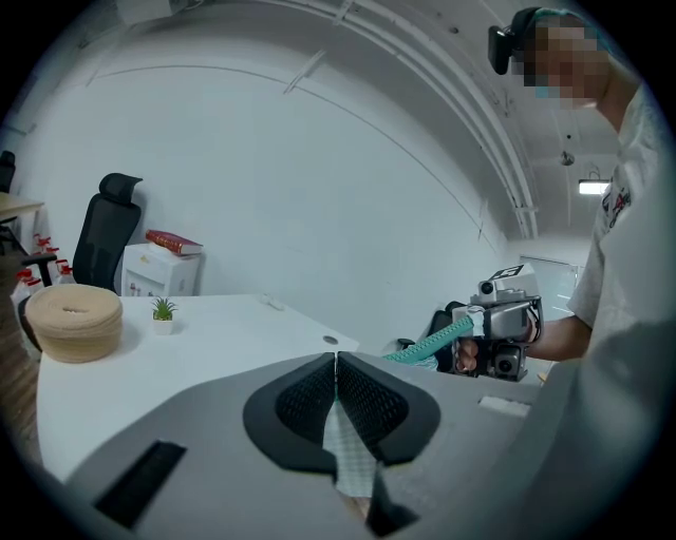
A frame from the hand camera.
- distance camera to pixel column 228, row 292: 876 mm
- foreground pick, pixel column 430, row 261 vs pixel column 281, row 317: pixel column 281, row 317
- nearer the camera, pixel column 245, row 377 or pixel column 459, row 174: pixel column 245, row 377
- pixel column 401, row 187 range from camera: 1179 mm
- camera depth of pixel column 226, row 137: 705 mm
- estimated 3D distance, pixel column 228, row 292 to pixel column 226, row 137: 989 mm
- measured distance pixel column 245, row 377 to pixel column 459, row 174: 2365 mm
